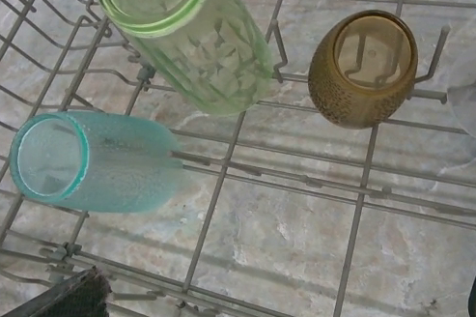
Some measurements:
To stop the pale green cup at (193, 12) from being pushed sideways into the amber cup at (364, 67), which side of the pale green cup at (193, 12) should a stopper go on, left or right, as the camera sees it?
right
From the camera's view, which of right or left makes the statement 'the amber cup at (364, 67) lies to the ___ of the pale green cup at (193, 12)' true?
right
